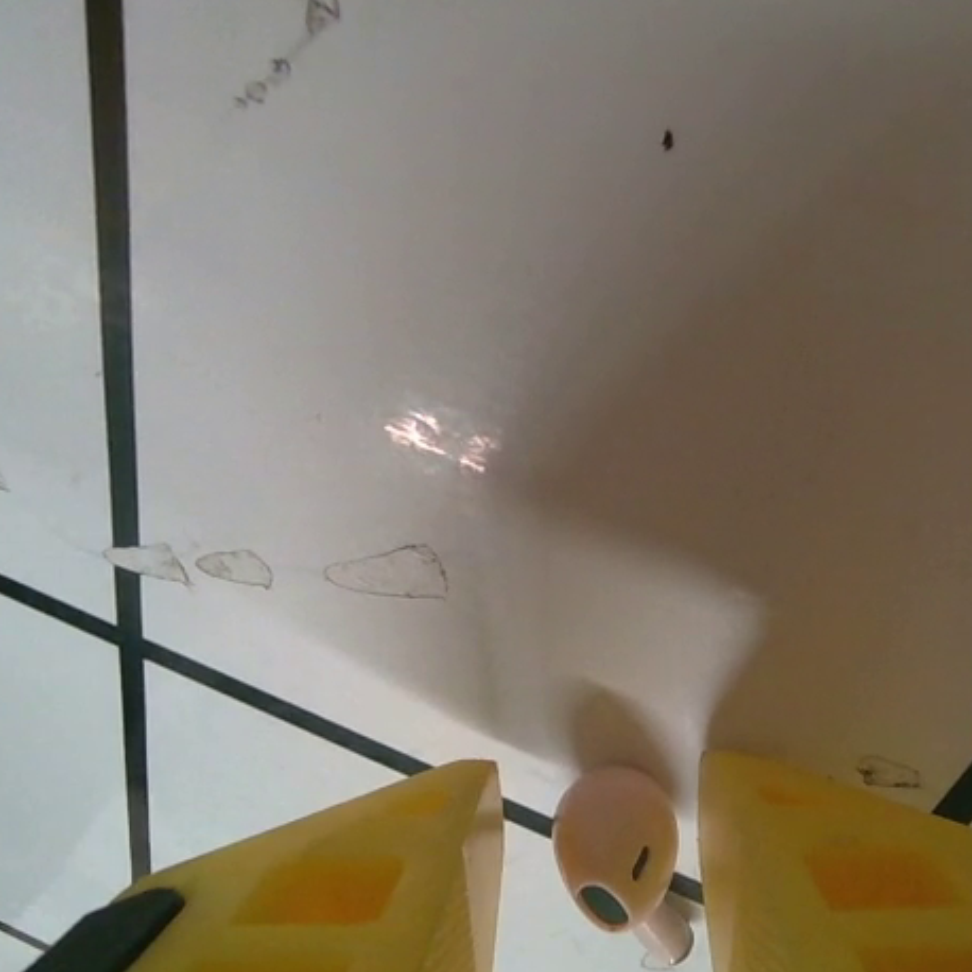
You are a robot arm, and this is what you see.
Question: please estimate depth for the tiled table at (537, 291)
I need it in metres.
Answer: Roughly 0.073 metres.

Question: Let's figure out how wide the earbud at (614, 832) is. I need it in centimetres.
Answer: Roughly 1.3 centimetres.

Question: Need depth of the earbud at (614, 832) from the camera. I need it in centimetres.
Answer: Roughly 9.0 centimetres.

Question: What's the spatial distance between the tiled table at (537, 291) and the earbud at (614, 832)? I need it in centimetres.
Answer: Roughly 5.7 centimetres.

